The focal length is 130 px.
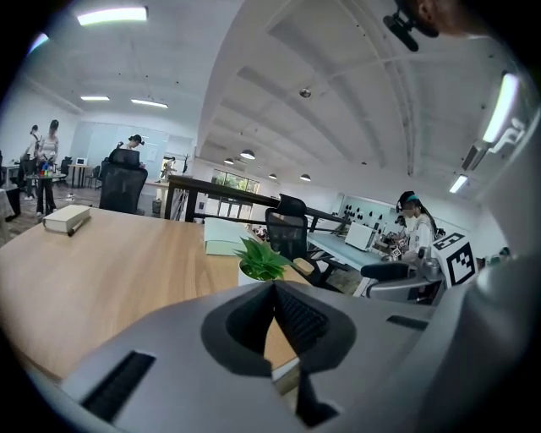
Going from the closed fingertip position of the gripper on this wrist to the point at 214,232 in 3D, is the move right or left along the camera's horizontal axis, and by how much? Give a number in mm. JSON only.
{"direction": "left", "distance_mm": 248}

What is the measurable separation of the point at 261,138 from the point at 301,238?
5259 mm

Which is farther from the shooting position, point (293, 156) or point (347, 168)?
point (293, 156)

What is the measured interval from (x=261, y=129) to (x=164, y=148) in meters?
3.725

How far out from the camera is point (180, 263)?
0.356m

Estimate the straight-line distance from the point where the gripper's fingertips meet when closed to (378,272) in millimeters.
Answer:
245

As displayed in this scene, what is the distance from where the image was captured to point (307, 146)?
15.961 feet

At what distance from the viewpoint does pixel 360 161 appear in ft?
14.831

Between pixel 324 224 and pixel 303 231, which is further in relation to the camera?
pixel 324 224

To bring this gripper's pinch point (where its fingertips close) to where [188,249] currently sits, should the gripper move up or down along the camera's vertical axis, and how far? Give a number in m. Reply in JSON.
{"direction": "down", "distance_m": 0.074}

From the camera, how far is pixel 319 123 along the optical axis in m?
3.260

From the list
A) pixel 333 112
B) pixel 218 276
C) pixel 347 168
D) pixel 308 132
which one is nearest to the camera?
pixel 218 276

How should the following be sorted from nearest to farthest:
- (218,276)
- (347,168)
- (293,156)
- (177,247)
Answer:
(218,276) < (177,247) < (347,168) < (293,156)

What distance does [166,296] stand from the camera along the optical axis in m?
0.224

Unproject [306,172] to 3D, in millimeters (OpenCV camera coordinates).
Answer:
(1990, -2480, 6566)

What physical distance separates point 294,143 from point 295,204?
186.49 inches

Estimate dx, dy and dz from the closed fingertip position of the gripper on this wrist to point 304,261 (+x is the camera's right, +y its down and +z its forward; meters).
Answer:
(0.279, 0.312, 0.888)

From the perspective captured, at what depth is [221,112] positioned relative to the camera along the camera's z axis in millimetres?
3543

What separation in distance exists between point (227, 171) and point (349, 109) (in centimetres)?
643.1

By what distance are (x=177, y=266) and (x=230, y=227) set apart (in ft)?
1.181

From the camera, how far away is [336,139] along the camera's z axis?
3.797 meters

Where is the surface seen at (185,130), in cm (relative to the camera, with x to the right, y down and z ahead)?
(-308.9, -319.3, 362.2)

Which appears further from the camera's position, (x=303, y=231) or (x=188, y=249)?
(x=303, y=231)

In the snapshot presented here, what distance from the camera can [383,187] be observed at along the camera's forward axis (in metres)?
4.294

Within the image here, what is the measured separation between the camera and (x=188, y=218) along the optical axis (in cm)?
79.0

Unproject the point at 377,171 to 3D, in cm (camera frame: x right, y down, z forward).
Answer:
(457.1, -197.3, 428.6)

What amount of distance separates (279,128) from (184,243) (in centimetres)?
501.7
